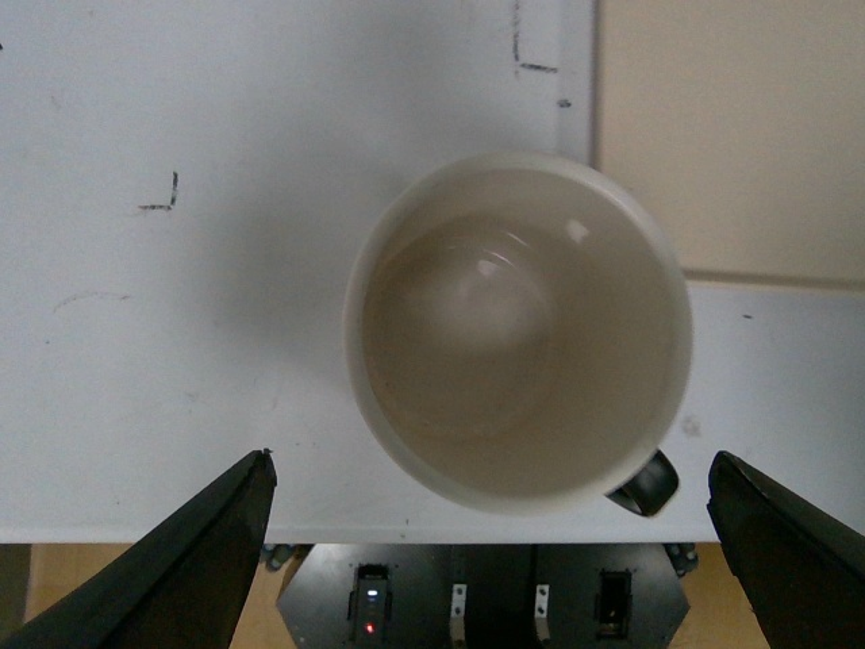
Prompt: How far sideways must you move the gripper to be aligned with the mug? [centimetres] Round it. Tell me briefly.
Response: Probably 3 centimetres to the right.

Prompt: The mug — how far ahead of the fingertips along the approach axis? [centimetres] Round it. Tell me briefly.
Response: I'd say 12 centimetres.

